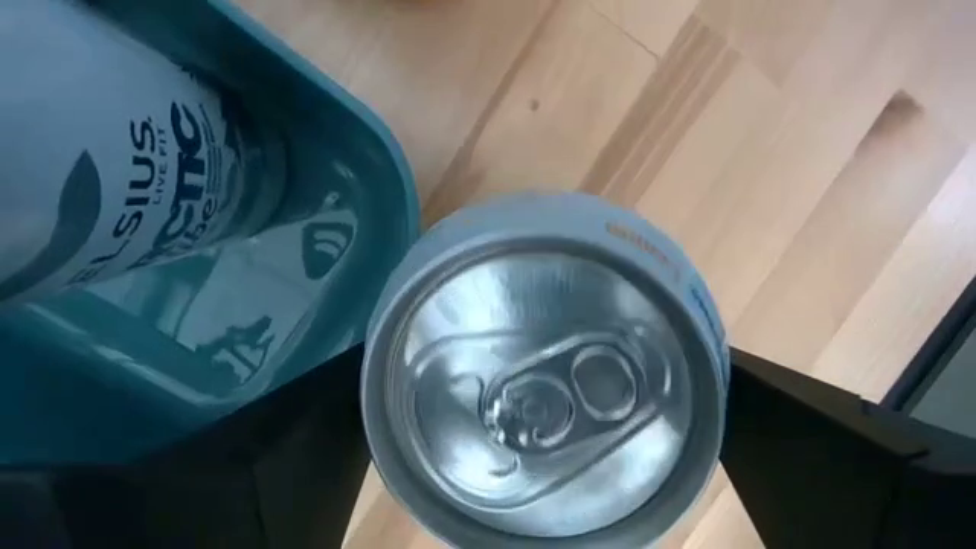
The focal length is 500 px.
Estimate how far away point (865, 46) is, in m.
0.204
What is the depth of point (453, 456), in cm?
8.8
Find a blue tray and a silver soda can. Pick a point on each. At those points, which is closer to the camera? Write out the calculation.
Blue tray: pixel (141, 356), depth ≈ 18.4 cm
Silver soda can: pixel (546, 363), depth ≈ 8.5 cm
Compare the depths: 8.5 < 18.4
Closer to the camera: silver soda can
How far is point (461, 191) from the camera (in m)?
0.191
